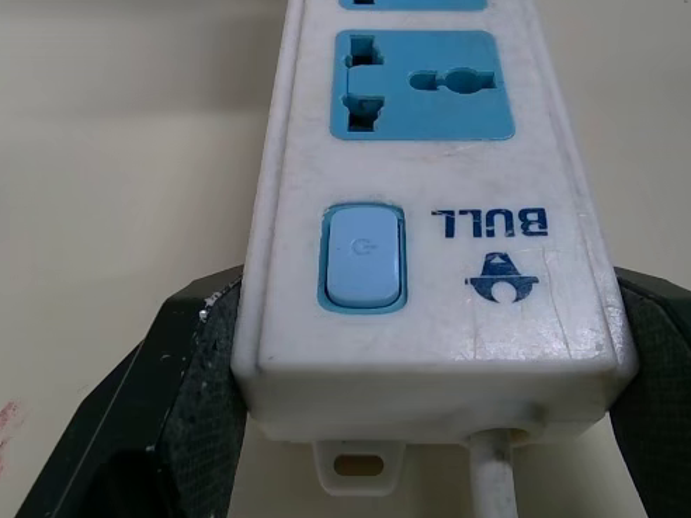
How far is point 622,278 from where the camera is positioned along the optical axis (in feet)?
0.260

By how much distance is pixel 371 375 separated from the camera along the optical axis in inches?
2.84

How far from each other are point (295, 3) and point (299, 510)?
0.327 ft

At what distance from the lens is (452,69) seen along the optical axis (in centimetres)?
10.4

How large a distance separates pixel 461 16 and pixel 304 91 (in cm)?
4.0

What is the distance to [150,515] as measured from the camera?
62 millimetres

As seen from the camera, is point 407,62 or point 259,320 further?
point 407,62

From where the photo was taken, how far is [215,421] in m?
0.071

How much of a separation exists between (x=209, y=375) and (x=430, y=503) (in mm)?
46

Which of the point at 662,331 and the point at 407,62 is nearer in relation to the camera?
the point at 662,331

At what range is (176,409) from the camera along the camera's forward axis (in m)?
0.061

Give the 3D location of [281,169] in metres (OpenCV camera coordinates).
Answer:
(-0.010, -0.015, 0.091)

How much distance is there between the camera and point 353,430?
0.269ft

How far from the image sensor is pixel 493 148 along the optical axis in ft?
0.300

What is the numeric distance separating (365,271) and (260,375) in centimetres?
2.0

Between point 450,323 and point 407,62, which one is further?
point 407,62

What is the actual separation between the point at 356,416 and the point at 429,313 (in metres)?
0.018

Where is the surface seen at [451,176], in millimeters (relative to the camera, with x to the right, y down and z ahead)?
(17, -13, 89)

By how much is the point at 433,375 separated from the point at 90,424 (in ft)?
0.133

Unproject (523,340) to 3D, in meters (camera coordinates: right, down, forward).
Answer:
(0.024, 0.011, 0.073)

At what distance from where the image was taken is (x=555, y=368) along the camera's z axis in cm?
7.1
